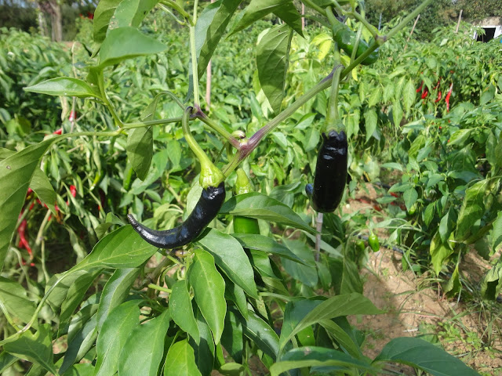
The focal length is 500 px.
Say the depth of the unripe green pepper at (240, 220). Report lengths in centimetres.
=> 44.7
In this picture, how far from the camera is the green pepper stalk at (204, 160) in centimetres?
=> 32.9
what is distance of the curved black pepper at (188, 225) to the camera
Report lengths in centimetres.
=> 35.5
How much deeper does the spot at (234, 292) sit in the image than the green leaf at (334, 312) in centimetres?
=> 7.3
